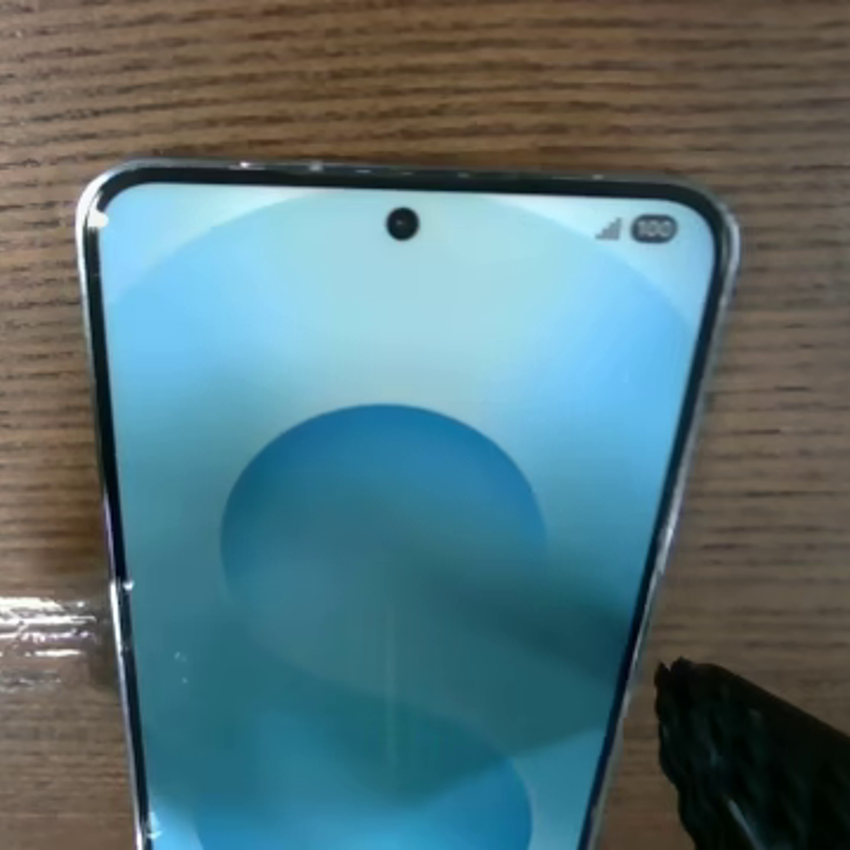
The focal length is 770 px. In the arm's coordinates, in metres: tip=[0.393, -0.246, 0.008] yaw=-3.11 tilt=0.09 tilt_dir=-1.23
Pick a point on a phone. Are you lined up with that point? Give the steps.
Phone: pixel (407, 473)
Going straight down, the gripper lands at: (317, 638)
Offset right in the picture: about 0.012 m
Offset up in the picture: about 0.026 m
Picture right, in the arm's axes = (cos(yaw), sin(yaw)) = (cos(-3.11), sin(-3.11)) = (-1.000, -0.032)
Picture up, in the arm's axes = (-sin(yaw), cos(yaw)) = (0.032, -1.000)
Move = offset right * picture right + offset up * picture up = 0.012 * (-1.000, -0.032) + 0.026 * (0.032, -1.000) = (-0.011, -0.026) m
Goal = tip + move = (0.393, -0.246) + (-0.011, -0.026) = (0.382, -0.272) m
Length of the move = sqrt((-0.011)^2 + (-0.026)^2) = 0.028 m
Lined up (within 0.02 m)? 0.028 >= 0.02, so no
